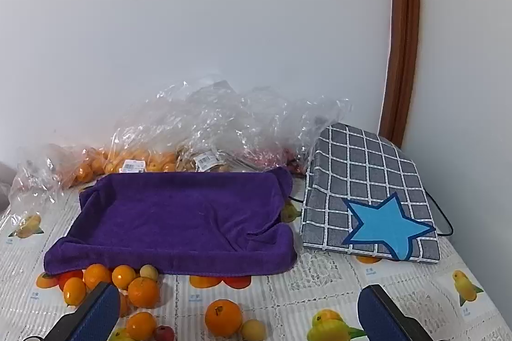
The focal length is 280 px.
Would it be wrong to call the oval orange fruit located at <224, 317> the smaller one compared with the purple towel located at <185, 224>?
Answer:
No.
If both sat the same distance from one lamp, which of the oval orange fruit located at <224, 317> or the purple towel located at <185, 224> would cast the smaller shadow?
Answer:
The oval orange fruit.
